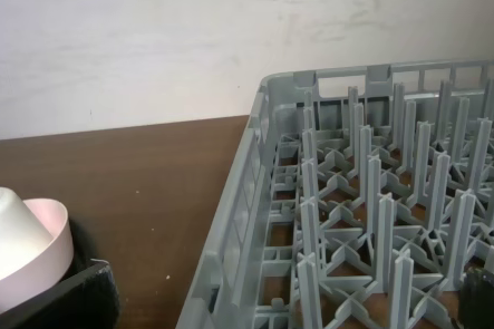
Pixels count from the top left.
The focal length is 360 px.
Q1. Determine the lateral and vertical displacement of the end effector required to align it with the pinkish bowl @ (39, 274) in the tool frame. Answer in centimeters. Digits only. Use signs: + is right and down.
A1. [-21.6, 15.5]

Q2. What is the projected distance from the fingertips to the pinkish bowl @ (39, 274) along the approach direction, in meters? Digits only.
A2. 0.164

